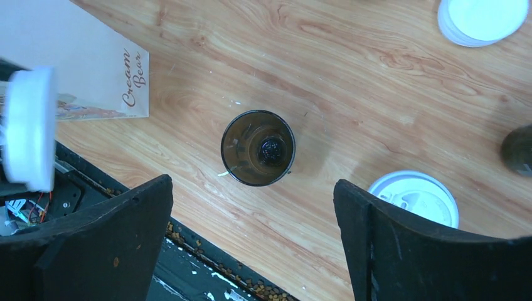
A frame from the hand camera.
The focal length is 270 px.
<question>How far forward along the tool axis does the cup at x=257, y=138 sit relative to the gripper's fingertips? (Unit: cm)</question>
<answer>About 18.5 cm.</answer>
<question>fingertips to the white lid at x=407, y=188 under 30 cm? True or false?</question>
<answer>True.</answer>
